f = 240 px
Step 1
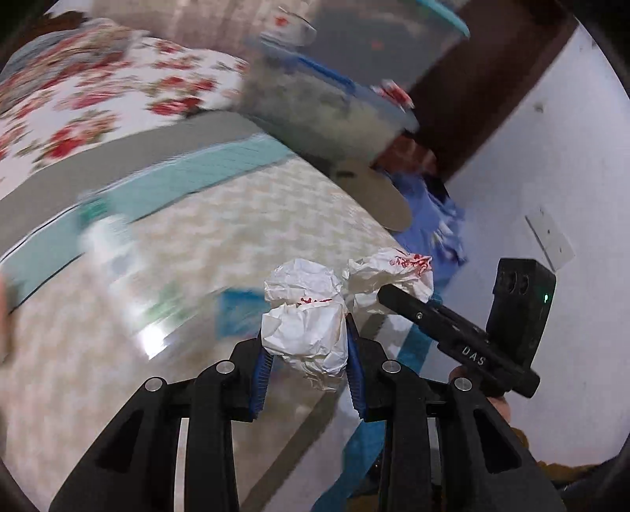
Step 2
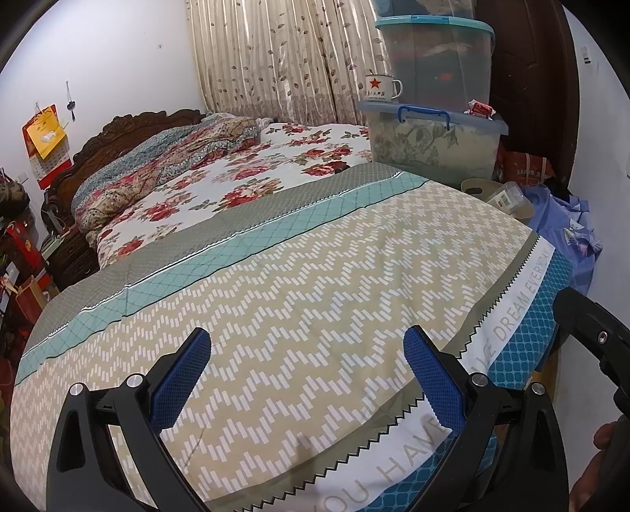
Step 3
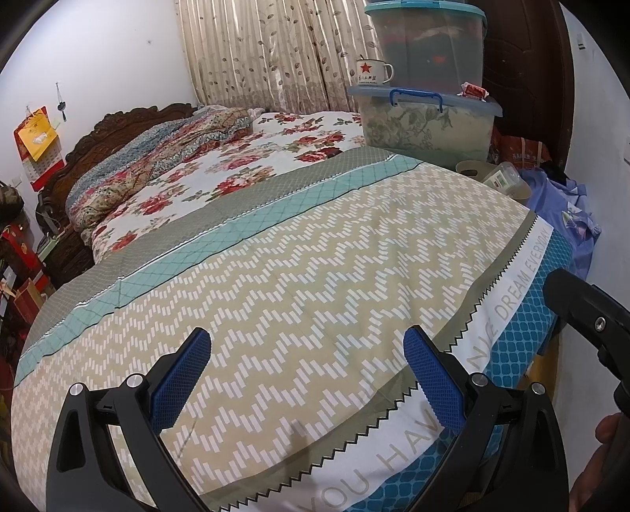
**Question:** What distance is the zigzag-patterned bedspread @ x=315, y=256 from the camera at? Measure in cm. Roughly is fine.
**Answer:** Approx. 30 centimeters.

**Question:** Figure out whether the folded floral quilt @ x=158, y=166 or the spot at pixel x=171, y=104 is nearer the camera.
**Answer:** The folded floral quilt @ x=158, y=166.

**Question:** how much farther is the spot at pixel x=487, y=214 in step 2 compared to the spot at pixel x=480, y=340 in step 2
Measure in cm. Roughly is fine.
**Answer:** Approx. 19 centimeters.

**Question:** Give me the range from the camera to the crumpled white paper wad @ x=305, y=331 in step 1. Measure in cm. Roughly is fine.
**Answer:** Approx. 9 centimeters.

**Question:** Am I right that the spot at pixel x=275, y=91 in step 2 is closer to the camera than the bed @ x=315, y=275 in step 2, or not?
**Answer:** No.

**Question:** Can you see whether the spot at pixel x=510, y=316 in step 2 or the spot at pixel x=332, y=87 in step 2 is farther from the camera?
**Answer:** The spot at pixel x=332, y=87 in step 2.

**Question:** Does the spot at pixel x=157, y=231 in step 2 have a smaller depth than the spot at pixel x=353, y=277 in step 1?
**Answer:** No.

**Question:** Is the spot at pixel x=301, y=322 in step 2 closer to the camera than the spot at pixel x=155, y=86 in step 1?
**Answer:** Yes.

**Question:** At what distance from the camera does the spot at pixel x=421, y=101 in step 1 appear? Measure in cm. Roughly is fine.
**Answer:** Approx. 98 centimeters.

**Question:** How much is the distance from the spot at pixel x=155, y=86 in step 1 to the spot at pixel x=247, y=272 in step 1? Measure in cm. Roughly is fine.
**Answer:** Approx. 82 centimeters.

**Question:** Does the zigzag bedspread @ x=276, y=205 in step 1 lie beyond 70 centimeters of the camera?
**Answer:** No.

